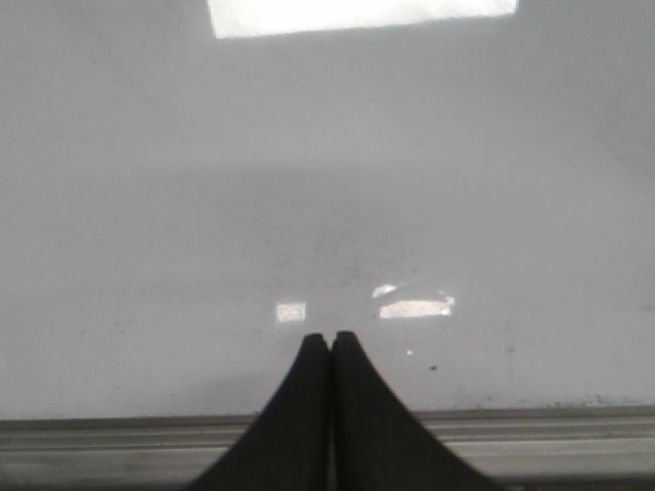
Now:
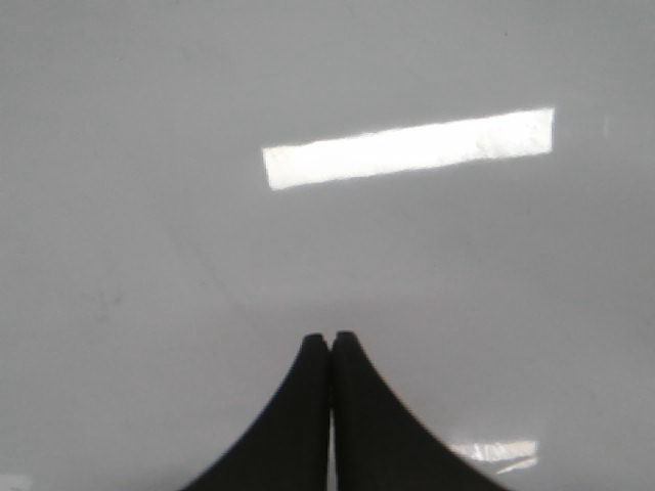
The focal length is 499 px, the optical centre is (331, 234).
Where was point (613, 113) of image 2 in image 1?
out of view
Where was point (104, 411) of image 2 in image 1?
out of view
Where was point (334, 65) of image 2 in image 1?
out of view
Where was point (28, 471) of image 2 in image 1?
out of view
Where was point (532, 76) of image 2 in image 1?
out of view
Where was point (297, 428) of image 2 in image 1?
on the gripper
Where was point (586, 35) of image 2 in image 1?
out of view
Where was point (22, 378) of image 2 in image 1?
out of view
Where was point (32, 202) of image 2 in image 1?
out of view
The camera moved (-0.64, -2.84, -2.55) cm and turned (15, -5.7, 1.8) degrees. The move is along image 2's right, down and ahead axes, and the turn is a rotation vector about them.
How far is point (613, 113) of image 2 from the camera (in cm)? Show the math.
In image 1: out of view, so can't triangulate
Estimated depth ~ 19.9 cm
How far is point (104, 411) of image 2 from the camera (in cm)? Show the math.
In image 1: out of view, so can't triangulate
Estimated depth ~ 19.0 cm
